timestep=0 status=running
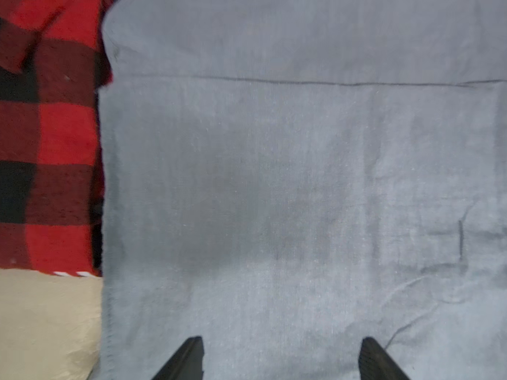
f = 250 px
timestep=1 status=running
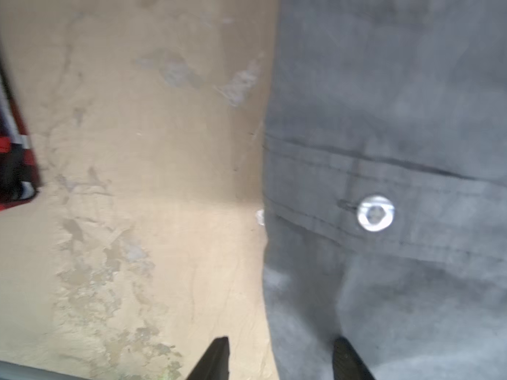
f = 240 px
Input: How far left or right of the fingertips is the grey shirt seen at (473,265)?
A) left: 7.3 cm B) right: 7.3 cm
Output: B
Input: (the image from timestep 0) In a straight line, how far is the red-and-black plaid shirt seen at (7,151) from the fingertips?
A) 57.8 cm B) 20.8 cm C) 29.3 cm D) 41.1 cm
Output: B
